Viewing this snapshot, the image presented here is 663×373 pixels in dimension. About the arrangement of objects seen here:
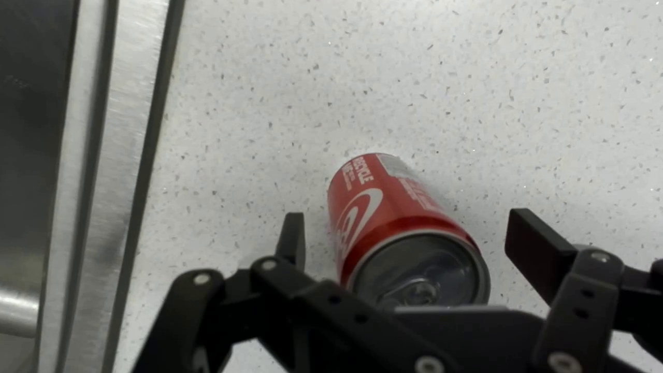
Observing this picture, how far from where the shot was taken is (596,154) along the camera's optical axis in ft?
0.793

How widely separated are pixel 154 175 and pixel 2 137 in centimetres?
21.6

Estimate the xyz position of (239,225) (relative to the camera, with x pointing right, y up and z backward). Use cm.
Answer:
(-5.8, -2.4, -23.4)

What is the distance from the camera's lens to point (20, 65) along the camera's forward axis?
0.306m

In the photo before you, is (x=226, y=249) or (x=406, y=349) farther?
(x=226, y=249)

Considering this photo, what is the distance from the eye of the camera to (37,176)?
337 mm

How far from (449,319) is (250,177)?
15.6 centimetres

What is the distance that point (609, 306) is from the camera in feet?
0.296

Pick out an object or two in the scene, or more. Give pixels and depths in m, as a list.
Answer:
- small red cylindrical drink can [394,212]: 0.148 m
- speckled white countertop [248,130]: 0.215 m

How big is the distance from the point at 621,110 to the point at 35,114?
43.5cm

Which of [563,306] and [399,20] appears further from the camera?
[399,20]

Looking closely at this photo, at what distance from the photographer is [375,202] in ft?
0.525

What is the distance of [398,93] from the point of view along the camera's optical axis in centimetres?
21.7

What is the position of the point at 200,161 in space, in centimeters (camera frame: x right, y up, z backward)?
(-7.6, 1.4, -21.8)

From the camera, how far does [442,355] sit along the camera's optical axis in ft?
0.241

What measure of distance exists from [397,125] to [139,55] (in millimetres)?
140

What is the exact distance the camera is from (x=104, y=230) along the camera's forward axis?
21.4 centimetres

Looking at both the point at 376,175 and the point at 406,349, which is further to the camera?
the point at 376,175
